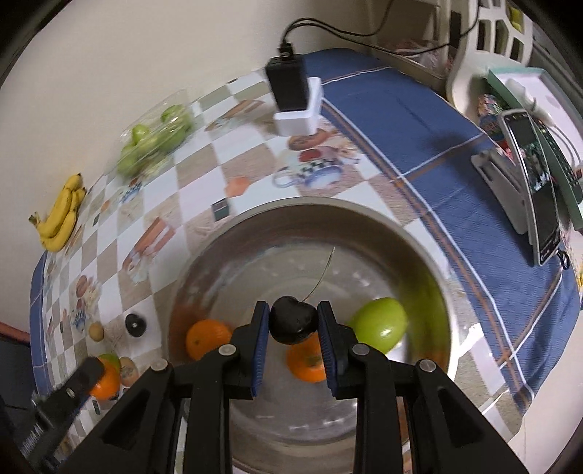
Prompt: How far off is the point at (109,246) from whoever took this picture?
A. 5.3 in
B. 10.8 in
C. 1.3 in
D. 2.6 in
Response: B. 10.8 in

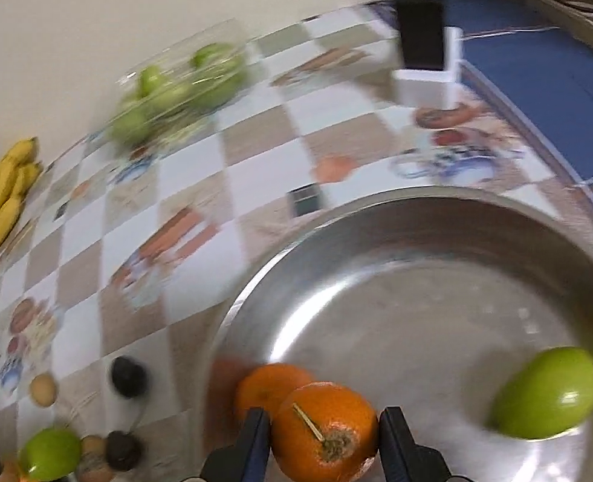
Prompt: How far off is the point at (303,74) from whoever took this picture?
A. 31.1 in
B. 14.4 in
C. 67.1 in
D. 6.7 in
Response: B. 14.4 in

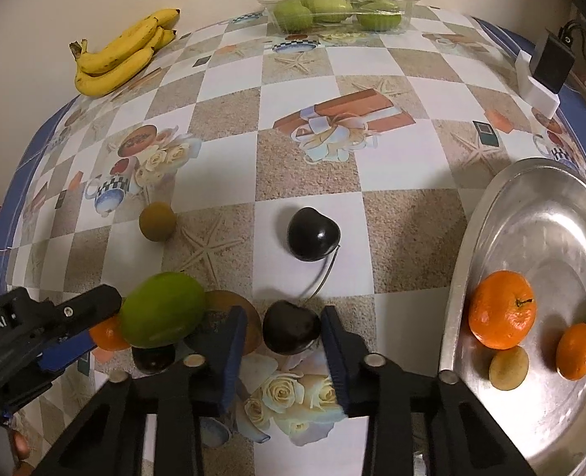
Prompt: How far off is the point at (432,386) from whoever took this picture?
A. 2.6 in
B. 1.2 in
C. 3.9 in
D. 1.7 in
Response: A. 2.6 in

